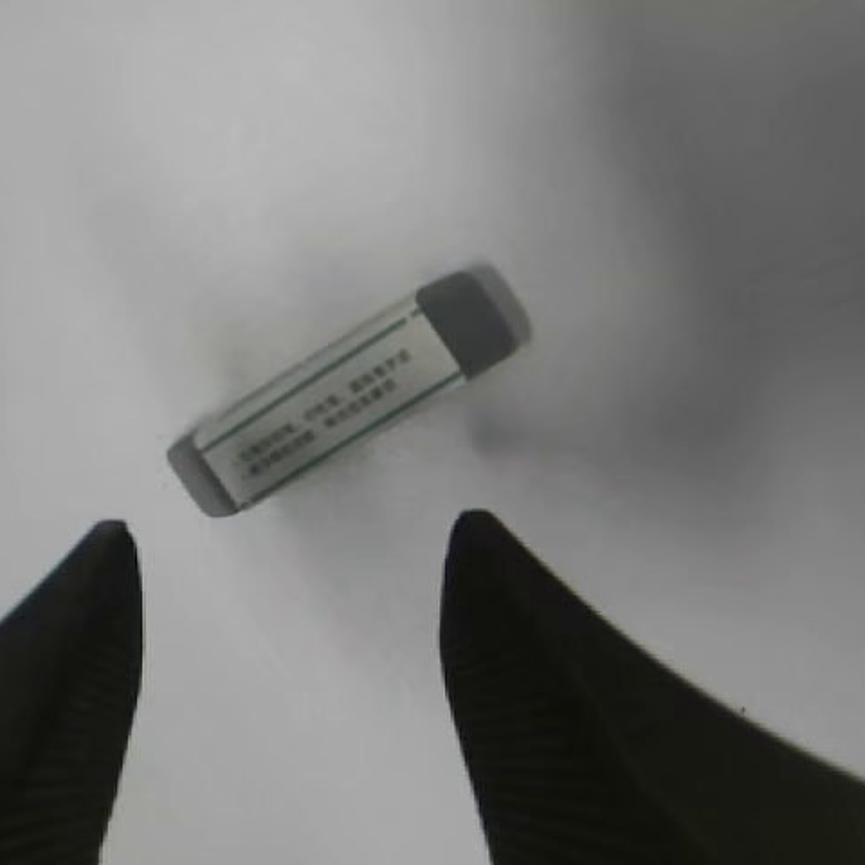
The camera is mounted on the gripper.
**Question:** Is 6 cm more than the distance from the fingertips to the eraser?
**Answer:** Yes.

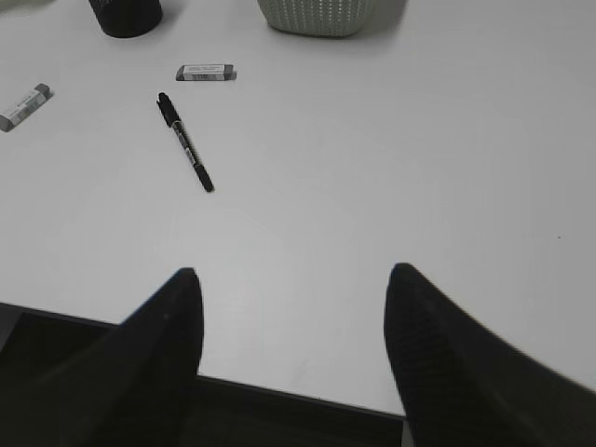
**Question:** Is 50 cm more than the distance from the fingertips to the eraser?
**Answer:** Yes.

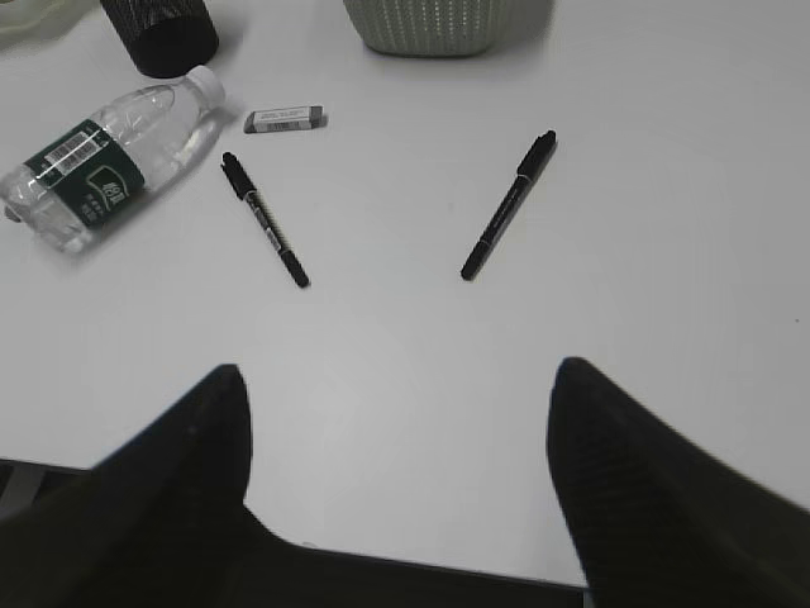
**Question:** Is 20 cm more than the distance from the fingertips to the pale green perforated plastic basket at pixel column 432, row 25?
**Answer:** No.

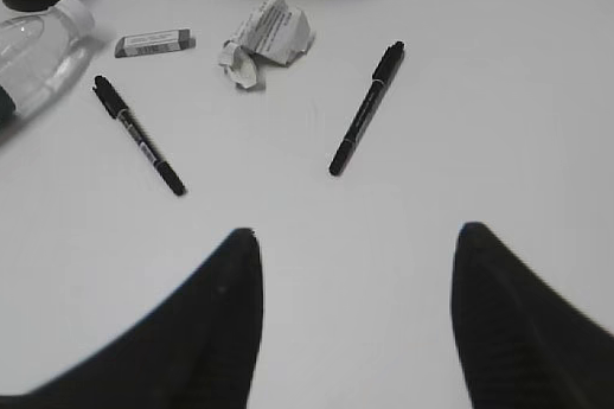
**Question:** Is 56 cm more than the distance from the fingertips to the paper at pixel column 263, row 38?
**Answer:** Yes.

